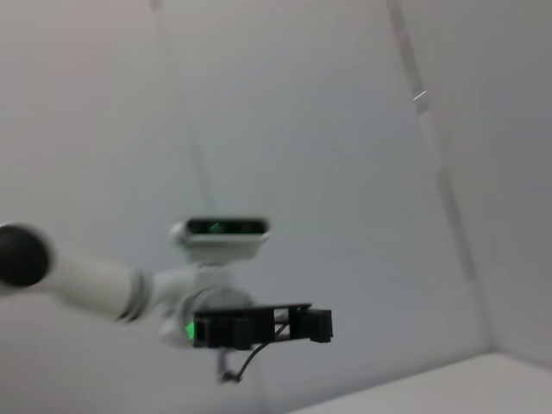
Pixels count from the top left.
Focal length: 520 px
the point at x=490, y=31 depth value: 0.83 m
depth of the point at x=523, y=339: 0.90 m
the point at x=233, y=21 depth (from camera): 0.93 m
